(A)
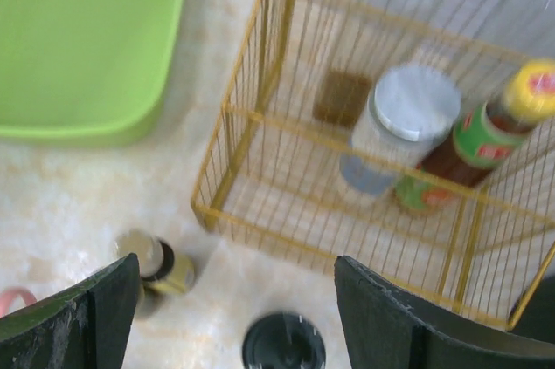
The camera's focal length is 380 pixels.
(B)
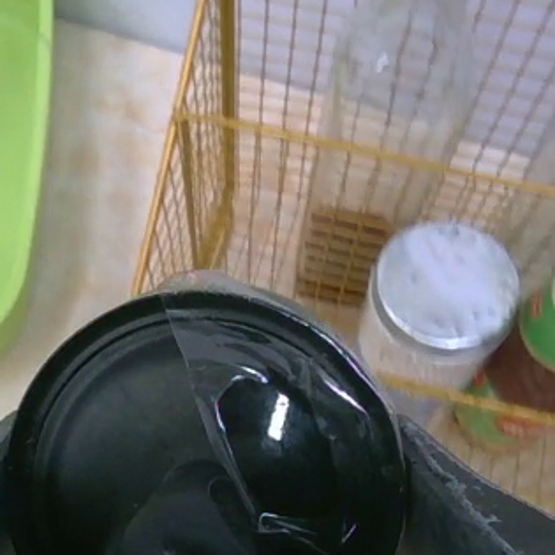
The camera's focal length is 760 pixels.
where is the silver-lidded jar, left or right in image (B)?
Right

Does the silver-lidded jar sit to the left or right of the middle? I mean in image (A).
Right

